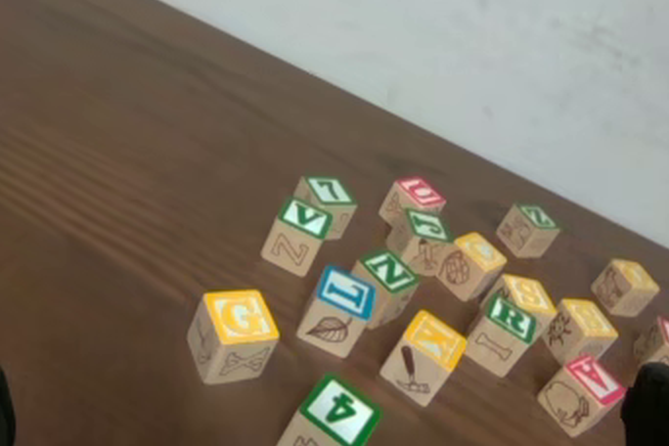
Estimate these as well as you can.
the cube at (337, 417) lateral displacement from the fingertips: 1.1 cm to the right
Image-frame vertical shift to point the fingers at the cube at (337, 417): Down
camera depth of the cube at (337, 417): 26.8 cm
